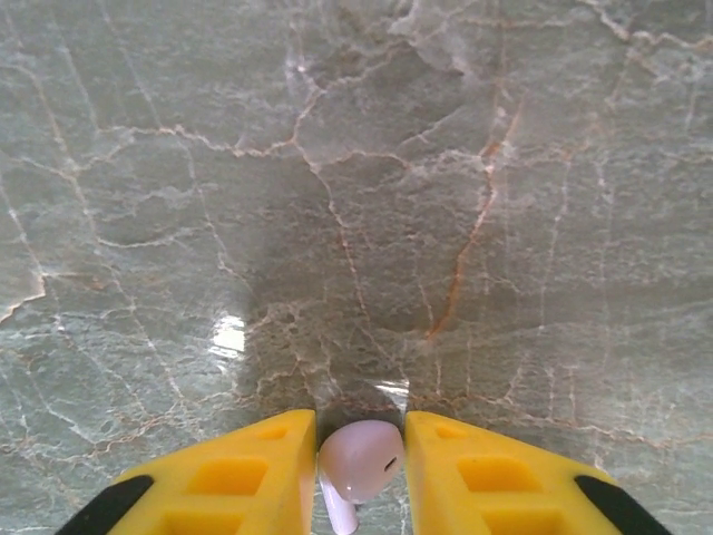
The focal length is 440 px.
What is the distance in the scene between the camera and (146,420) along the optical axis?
0.096m

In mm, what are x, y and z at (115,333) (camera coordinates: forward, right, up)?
(88, -50, -14)

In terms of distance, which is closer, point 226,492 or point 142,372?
point 226,492

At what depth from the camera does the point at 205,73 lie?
0.226 ft

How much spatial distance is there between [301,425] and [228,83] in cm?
6.0

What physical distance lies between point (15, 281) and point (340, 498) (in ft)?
0.263

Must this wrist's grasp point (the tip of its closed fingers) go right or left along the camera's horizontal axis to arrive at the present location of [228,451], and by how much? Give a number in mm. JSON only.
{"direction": "left", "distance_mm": 22}

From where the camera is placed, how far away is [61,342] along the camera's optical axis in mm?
90

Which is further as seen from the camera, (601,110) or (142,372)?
(142,372)

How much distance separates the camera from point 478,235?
7.5 cm

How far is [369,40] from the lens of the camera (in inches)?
2.58

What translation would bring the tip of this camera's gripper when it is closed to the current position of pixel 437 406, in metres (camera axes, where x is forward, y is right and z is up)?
(-0.004, 0.015, 0.006)

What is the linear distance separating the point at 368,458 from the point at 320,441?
0.046 feet

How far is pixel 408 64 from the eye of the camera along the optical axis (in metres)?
0.066

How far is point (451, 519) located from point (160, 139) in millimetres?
72

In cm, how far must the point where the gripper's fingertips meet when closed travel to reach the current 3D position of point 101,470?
6.4

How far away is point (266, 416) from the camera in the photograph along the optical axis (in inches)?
3.66

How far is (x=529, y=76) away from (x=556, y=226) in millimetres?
25

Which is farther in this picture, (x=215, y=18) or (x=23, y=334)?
(x=23, y=334)

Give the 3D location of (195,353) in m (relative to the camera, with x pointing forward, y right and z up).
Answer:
(0.088, -0.034, -0.018)

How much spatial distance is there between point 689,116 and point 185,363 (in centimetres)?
10.0

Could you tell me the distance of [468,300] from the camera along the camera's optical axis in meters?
0.080

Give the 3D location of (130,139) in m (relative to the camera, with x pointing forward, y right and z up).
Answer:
(0.073, -0.039, 0.021)

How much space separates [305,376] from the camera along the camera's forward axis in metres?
0.089
